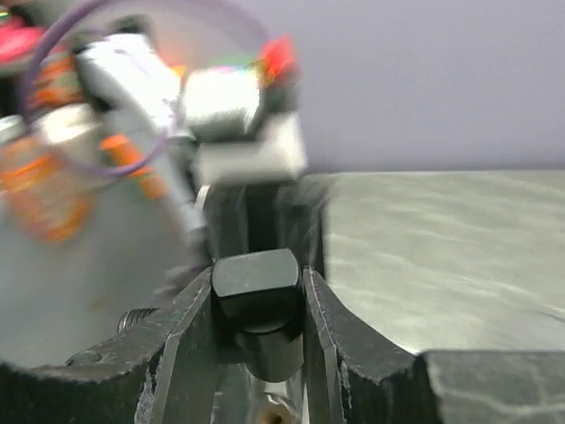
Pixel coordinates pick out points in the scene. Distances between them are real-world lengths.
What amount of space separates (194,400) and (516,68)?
0.719 meters

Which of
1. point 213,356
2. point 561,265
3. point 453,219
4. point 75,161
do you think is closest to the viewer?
point 213,356

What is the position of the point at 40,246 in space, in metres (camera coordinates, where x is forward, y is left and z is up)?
(0.721, 0.403, -0.057)

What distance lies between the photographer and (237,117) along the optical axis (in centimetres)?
22.0

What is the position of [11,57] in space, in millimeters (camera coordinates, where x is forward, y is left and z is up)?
(1149, 714, 407)

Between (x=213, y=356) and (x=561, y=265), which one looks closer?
(x=213, y=356)

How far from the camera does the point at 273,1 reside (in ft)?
2.048

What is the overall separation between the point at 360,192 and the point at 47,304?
52.0 cm

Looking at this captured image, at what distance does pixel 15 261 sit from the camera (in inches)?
27.66

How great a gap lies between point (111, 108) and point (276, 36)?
27.7cm

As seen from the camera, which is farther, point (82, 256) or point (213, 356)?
point (82, 256)

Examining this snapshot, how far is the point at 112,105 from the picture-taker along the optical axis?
0.508 meters

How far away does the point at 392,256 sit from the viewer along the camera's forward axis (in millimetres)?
650

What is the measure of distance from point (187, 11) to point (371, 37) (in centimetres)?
27.2

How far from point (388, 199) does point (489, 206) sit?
159 millimetres

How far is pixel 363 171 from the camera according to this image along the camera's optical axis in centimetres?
82.0

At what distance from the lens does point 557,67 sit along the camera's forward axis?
652 millimetres

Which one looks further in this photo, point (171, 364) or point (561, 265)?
point (561, 265)

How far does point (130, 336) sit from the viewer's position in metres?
0.088

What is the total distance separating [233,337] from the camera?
12.9 cm

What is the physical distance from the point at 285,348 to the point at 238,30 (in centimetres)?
61.2

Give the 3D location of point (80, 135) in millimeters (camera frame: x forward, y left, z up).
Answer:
(727, 335, 127)

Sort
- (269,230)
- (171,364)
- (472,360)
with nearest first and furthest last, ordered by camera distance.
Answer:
(472,360), (171,364), (269,230)
